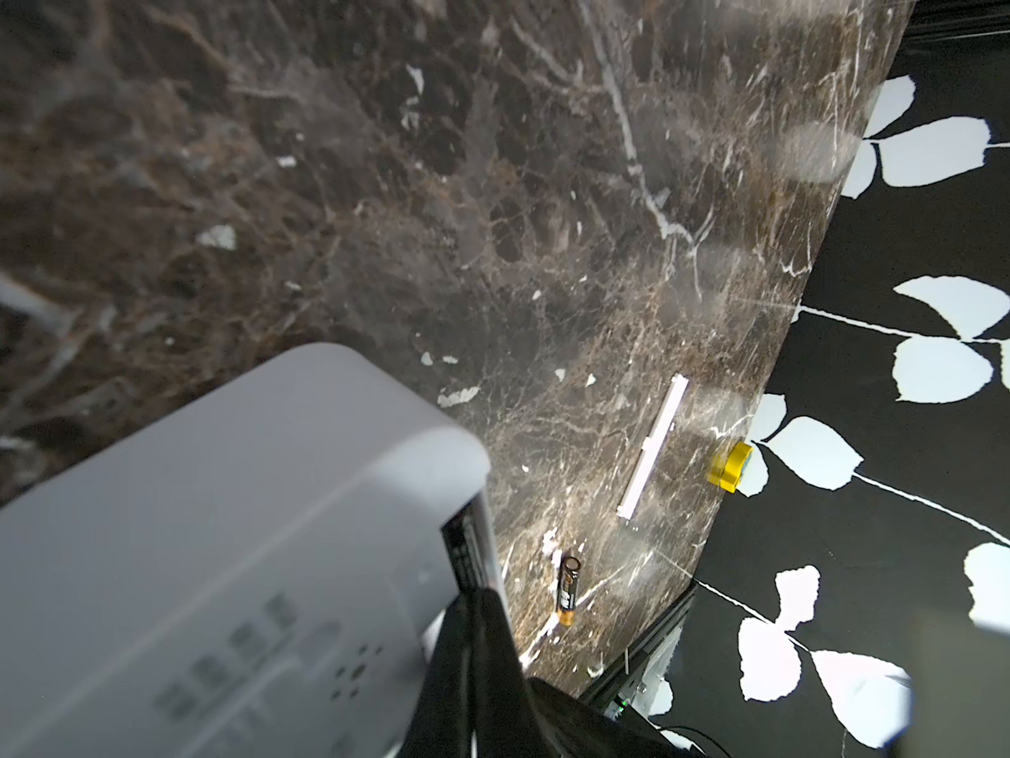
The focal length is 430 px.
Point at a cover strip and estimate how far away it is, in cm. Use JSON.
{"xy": [654, 452], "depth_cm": 28.7}
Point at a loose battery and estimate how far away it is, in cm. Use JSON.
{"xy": [569, 592], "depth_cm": 24.0}
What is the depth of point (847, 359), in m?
0.540
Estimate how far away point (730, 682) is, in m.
0.606
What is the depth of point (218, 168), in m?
0.075
